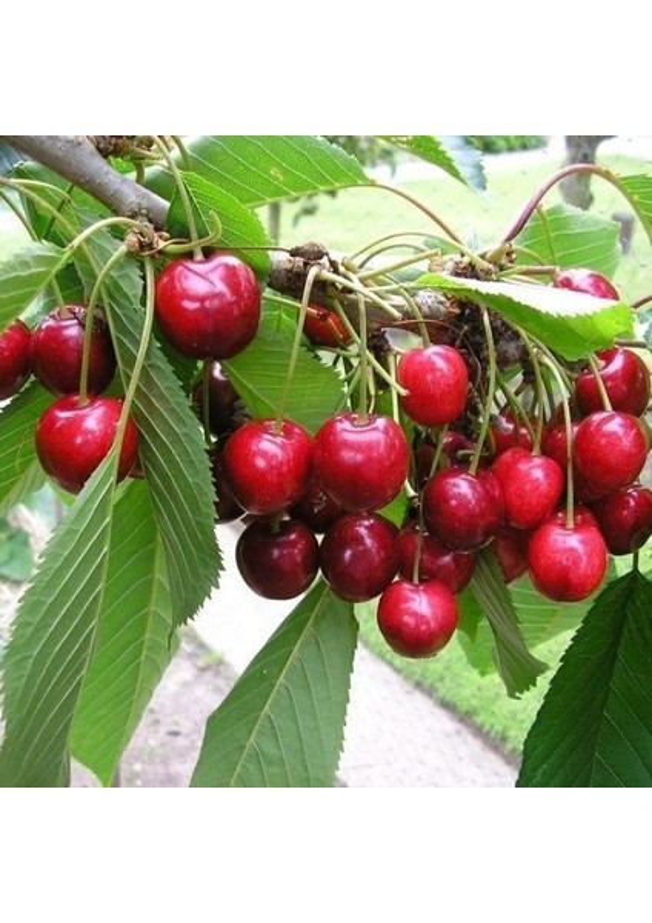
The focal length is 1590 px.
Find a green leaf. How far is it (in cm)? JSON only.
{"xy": [126, 639], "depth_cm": 41.0}
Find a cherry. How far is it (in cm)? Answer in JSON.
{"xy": [208, 305], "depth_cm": 33.9}
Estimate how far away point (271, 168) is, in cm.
42.4
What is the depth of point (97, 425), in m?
0.342
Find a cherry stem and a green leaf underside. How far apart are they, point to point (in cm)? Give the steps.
Cherry stem: pixel (489, 393), depth ≈ 36.6 cm
Green leaf underside: pixel (165, 442), depth ≈ 35.0 cm
Offset across the image ≈ 7.4 cm
Depth offset = 36.6 - 35.0 = 1.6 cm
Total distance = √(offset across the image² + depth offset²) = √(7.4² + 1.6²) = 7.6 cm
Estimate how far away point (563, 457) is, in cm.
37.5
